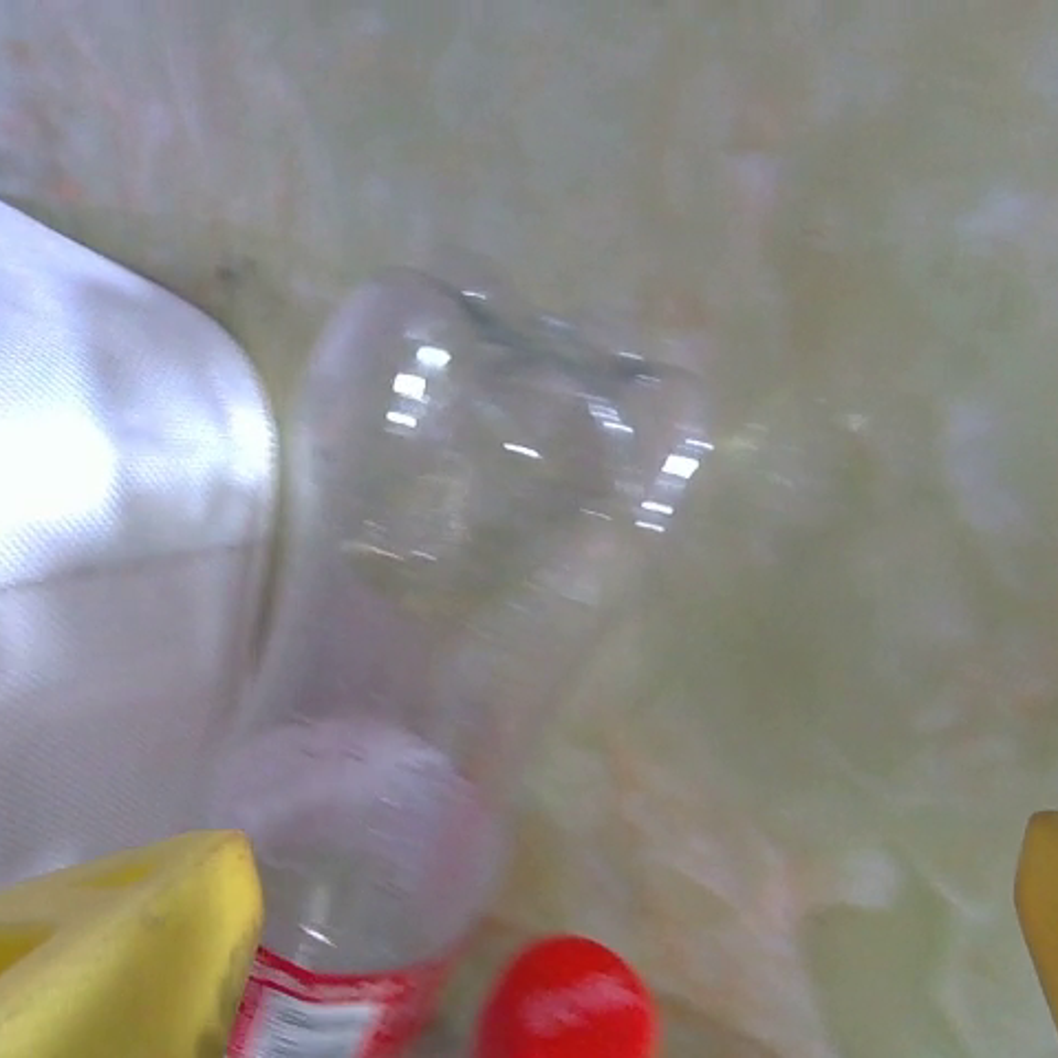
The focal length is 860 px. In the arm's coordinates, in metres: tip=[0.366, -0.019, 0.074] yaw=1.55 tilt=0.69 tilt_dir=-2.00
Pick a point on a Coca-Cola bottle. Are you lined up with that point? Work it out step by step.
Coca-Cola bottle: at (490, 461)
Going straight down, the gripper lands at: (861, 695)
Error right in the picture ≈ -0.081 m
Error up in the picture ≈ 0.035 m
Picture right, in the arm's axes = (cos(yaw), sin(yaw)) = (cos(1.55), sin(1.55)) = (0.021, 1.000)
Picture up, in the arm's axes = (-sin(yaw), cos(yaw)) = (-1.000, 0.021)
Move = error right × picture right + error up × picture up = -0.081 × (0.021, 1.000) + 0.035 × (-1.000, 0.021) = (-0.037, -0.080) m
Target = tip + move = (0.366, -0.019) + (-0.037, -0.080) = (0.329, -0.099) m
Length of the move = √((-0.037)² + (-0.080)²) = 0.088 m
Lined up (within 0.02 m)? 0.088 ≥ 0.02, so no
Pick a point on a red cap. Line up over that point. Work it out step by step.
Red cap: at (567, 1001)
Going straight down, the gripper lands at: (861, 695)
Error right in the picture ≈ -0.036 m
Error up in the picture ≈ -0.053 m
Picture right, in the arm's axes = (cos(yaw), sin(yaw)) = (cos(1.55), sin(1.55)) = (0.021, 1.000)
Picture up, in the arm's axes = (-sin(yaw), cos(yaw)) = (-1.000, 0.021)
Move = error right × picture right + error up × picture up = -0.036 × (0.021, 1.000) + (-0.053) × (-1.000, 0.021) = (0.052, -0.037) m
Target = tip + move = (0.366, -0.019) + (0.052, -0.037) = (0.418, -0.056) m
Length of the move = √(0.052² + (-0.037)²) = 0.064 m
Lined up before moving (within 0.02 m)? 0.064 ≥ 0.02, so no
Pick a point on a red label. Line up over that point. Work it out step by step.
Red label: at (298, 1012)
Going straight down, the gripper lands at: (861, 695)
Error right in the picture ≈ -0.082 m
Error up in the picture ≈ -0.062 m
Picture right, in the arm's axes = (cos(yaw), sin(yaw)) = (cos(1.55), sin(1.55)) = (0.021, 1.000)
Picture up, in the arm's axes = (-sin(yaw), cos(yaw)) = (-1.000, 0.021)
Move = error right × picture right + error up × picture up = -0.082 × (0.021, 1.000) + (-0.062) × (-1.000, 0.021) = (0.060, -0.083) m
Target = tip + move = (0.366, -0.019) + (0.060, -0.083) = (0.426, -0.102) m
Length of the move = √(0.060² + (-0.083)²) = 0.102 m
Lined up before moving (within 0.02 m)? 0.102 ≥ 0.02, so no
